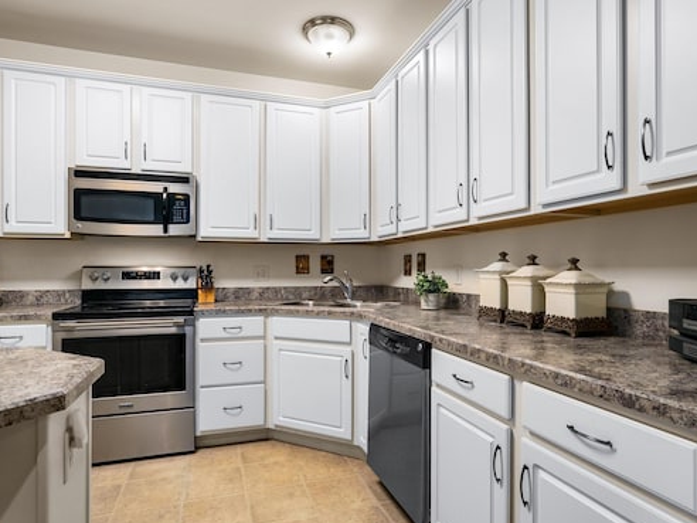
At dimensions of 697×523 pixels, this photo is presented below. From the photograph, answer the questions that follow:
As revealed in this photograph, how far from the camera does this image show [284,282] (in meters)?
3.39

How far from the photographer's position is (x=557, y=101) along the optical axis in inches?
56.9

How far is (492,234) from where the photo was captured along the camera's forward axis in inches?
91.6

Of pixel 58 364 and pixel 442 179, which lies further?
pixel 442 179

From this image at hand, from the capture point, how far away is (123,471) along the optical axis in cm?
242

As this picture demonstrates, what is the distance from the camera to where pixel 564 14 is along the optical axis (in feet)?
4.58

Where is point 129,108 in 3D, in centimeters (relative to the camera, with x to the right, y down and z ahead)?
(-143, -100, 278)

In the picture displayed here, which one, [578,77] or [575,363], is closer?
[575,363]

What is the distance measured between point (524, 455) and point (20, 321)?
260cm

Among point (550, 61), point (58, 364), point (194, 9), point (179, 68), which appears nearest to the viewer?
point (58, 364)

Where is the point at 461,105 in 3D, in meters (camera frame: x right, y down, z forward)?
(0.52, -0.73, 1.97)

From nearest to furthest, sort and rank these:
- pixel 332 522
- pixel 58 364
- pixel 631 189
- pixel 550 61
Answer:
pixel 58 364 < pixel 631 189 < pixel 550 61 < pixel 332 522

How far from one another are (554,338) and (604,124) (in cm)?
73

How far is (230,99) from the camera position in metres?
2.95

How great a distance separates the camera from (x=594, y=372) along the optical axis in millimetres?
1023

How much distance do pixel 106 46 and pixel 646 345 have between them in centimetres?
353

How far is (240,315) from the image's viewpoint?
8.94 ft

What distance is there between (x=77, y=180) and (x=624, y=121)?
2881mm

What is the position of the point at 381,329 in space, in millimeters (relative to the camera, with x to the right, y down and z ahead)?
(163, 331, 2090)

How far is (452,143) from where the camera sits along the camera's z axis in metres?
2.07

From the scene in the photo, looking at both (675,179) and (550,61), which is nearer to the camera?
(675,179)

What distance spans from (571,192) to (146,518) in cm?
222

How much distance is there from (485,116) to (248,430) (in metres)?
2.33
